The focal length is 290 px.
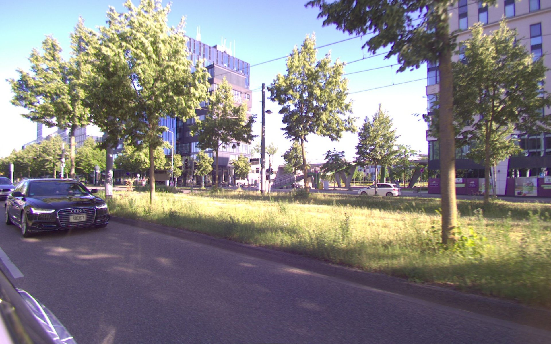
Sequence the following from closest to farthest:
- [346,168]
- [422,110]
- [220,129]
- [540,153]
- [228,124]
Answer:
[422,110]
[228,124]
[220,129]
[540,153]
[346,168]

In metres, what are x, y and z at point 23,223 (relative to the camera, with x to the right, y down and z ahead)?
(-6.48, 1.33, 7.50)

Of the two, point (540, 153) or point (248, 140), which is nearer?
point (248, 140)

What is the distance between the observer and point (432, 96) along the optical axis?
4.74 m

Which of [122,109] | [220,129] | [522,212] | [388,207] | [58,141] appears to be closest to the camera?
[122,109]

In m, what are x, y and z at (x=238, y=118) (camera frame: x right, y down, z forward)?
(-2.71, -4.28, 24.02)

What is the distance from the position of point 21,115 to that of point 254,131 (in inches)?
644

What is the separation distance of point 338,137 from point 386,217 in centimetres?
1109

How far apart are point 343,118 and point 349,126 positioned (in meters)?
0.67

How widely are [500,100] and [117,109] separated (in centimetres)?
1568

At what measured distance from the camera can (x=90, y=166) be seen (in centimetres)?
7545

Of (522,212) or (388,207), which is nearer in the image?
(522,212)

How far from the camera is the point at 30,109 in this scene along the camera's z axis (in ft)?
53.0

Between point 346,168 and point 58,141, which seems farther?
point 58,141

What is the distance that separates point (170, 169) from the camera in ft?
168

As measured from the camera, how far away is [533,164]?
30.7m

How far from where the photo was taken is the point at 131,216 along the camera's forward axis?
9.13 m

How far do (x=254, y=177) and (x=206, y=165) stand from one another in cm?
3177

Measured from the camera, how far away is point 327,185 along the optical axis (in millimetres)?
47489

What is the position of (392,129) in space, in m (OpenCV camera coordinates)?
(11.92, -3.93, 28.09)

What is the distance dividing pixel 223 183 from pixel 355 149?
44439mm

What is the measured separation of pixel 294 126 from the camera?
67.6 ft

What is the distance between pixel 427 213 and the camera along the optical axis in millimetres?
10128
